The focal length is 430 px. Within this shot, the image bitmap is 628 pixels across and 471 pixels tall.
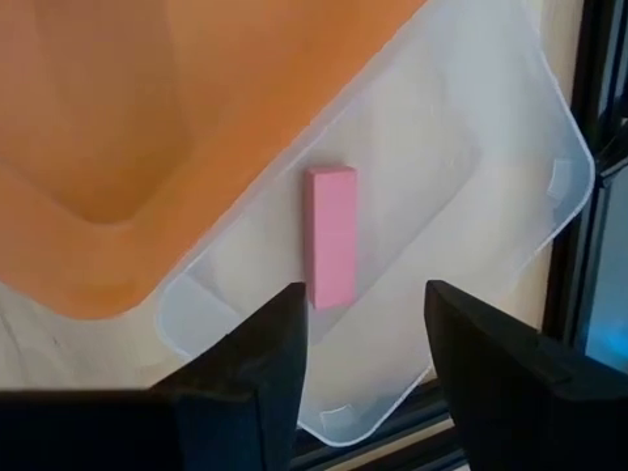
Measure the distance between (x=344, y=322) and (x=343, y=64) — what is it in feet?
0.519

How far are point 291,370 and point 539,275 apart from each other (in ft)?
0.946

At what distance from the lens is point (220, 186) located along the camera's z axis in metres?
0.162

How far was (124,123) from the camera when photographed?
18.6cm

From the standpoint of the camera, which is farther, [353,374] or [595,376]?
[353,374]

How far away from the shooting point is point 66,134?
17.9cm

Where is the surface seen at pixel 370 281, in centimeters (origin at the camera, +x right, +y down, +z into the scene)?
(3.5, 2.8, 26.1)

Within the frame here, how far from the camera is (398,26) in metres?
0.147

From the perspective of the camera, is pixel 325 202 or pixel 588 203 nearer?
pixel 325 202

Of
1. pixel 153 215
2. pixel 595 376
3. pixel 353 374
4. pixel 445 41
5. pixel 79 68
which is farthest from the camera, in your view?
pixel 353 374

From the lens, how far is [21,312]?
0.194 metres

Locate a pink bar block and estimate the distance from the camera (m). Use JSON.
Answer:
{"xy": [332, 236], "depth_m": 0.223}

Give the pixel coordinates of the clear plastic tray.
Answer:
[520, 156]

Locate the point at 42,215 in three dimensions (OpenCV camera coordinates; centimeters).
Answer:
(-11.5, -0.9, 18.1)

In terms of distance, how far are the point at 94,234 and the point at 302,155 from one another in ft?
0.345

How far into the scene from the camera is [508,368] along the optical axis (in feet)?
0.218

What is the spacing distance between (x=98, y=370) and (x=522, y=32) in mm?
250

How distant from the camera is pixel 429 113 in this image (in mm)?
238

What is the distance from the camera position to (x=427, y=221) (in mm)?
261
